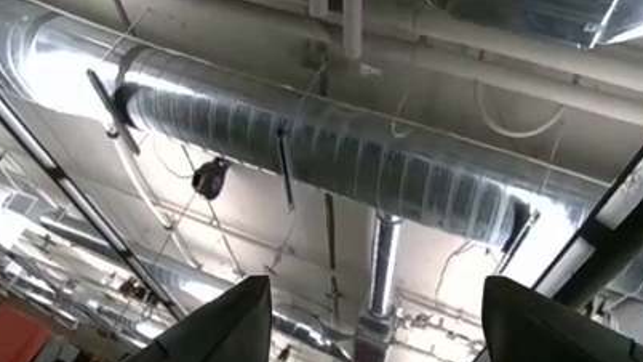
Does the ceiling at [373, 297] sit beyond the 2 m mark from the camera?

yes

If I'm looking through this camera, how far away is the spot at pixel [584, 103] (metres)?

In this image, the depth of the spot at pixel [584, 103] is roughly 2.01 m.

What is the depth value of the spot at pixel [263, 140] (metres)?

Along the camera's viewing axis, the spot at pixel [263, 140] is 2.66 m out.

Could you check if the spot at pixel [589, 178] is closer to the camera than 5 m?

yes

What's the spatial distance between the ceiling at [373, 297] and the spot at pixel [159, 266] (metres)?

Going straight from the ceiling at [373, 297] to the spot at pixel [159, 266] covers 2.45 m.

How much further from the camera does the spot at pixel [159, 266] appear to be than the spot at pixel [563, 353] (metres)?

From the viewpoint, the spot at pixel [159, 266] is farther than the spot at pixel [563, 353] by approximately 5.22 m.

